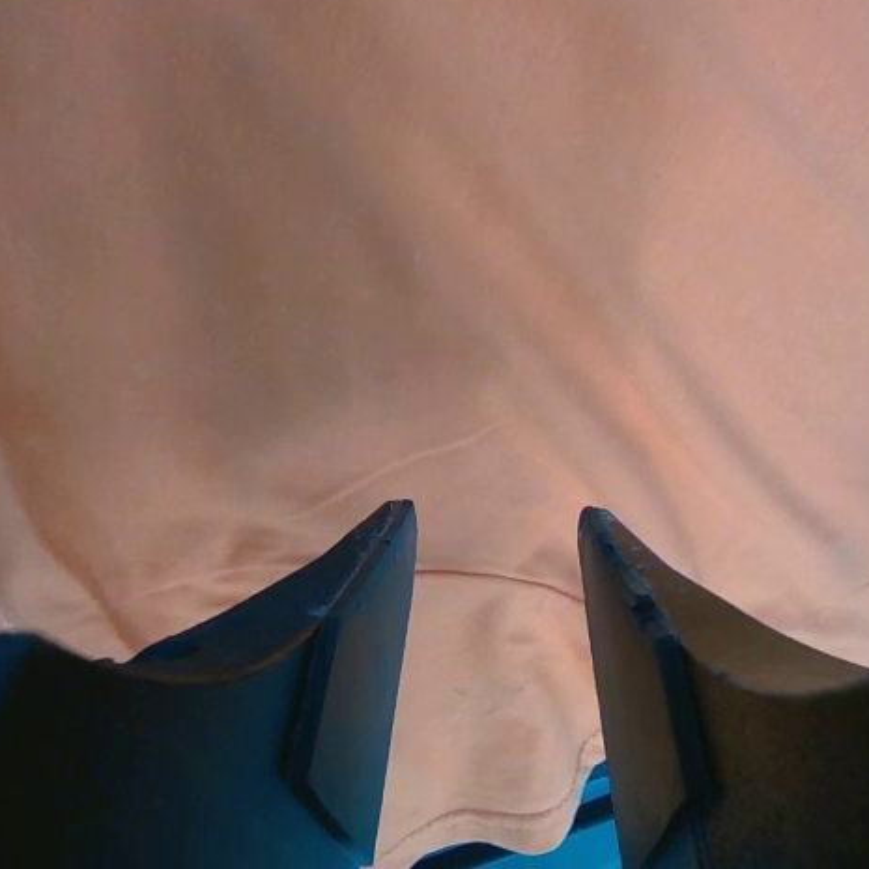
With respect to the fingers, the cloth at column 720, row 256 is located on the right.
For the fingertips to be even with the cloth, the arm must advance 75mm.
